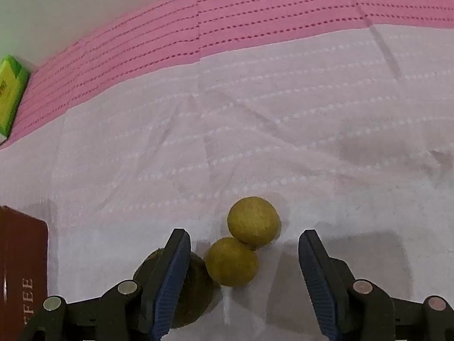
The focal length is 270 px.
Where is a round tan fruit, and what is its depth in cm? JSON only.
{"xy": [229, 259], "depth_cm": 12.1}
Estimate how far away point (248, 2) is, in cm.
23.0
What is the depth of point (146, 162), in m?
0.178
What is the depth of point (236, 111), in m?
0.177
